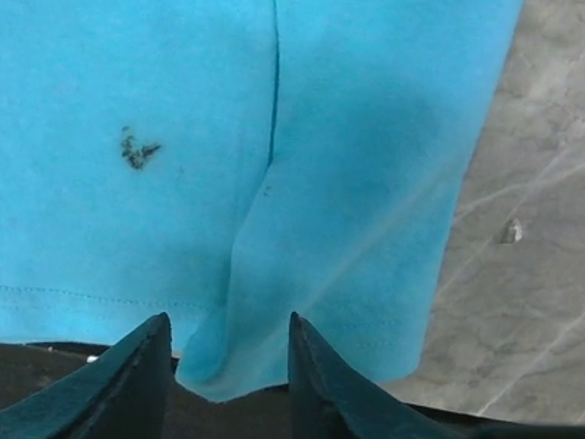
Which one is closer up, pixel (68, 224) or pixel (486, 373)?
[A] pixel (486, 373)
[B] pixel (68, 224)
B
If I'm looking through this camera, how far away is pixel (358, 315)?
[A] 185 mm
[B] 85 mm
A
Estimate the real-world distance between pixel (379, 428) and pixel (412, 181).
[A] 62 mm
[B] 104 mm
B
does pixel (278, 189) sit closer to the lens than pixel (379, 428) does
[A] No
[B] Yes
A
